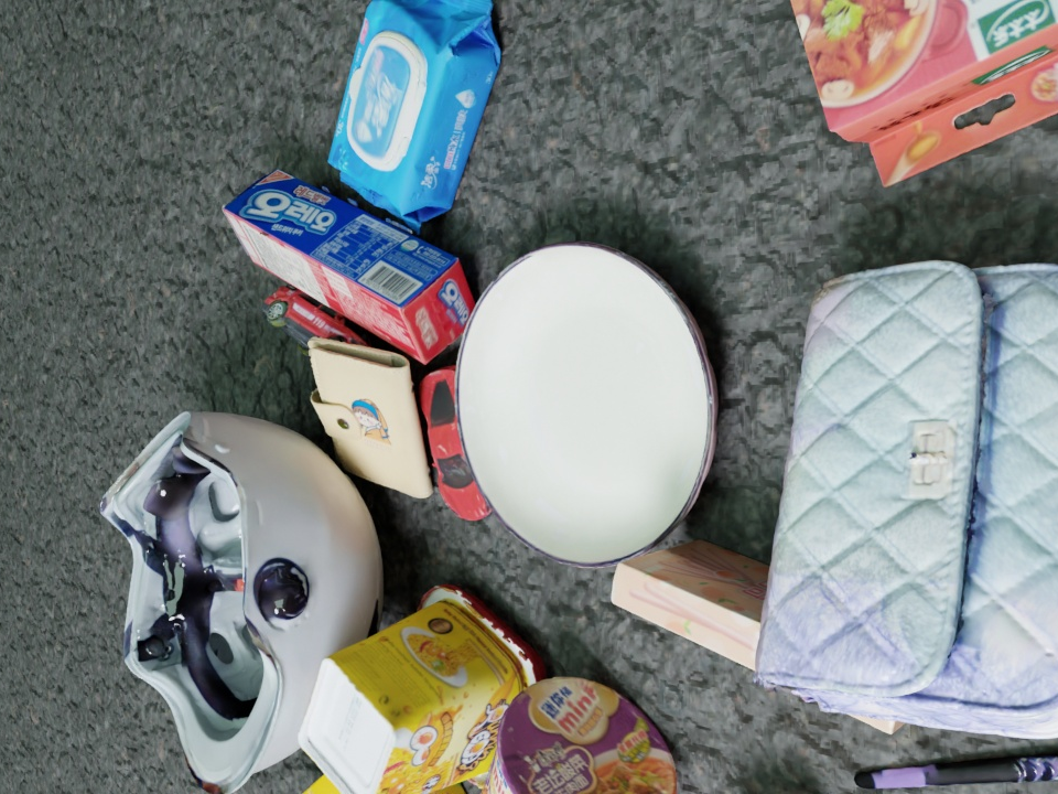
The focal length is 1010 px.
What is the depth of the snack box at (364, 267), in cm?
70.3
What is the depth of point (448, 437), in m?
0.668
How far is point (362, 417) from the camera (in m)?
0.687
